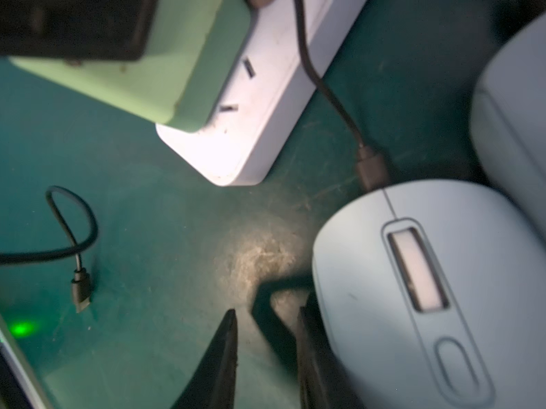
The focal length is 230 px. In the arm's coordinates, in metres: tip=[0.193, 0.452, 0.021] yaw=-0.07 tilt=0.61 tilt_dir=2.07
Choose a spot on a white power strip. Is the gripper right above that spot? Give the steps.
White power strip: pixel (264, 107)
Where the gripper would land: (269, 321)
Error right in the image ~ 0.008 m (measured parallel to the ground, though from here the point appears left of the landing spot)
Error up in the image ~ 0.079 m
Image right, in the arm's axes = (cos(yaw), sin(yaw)) = (cos(-0.07), sin(-0.07)) = (0.998, -0.070)
Image up, in the arm's axes = (-sin(yaw), cos(yaw)) = (0.070, 0.998)
Move = error right * image right + error up * image up = 0.008 * (0.998, -0.070) + 0.079 * (0.070, 0.998) = (0.014, 0.078) m
New position = tip + move = (0.193, 0.452) + (0.014, 0.078) = (0.207, 0.530) m
Distance to move = sqrt(0.014**2 + 0.078**2) = 0.079 m
Lined up (within 0.02 m)? 0.079 >= 0.02, so no
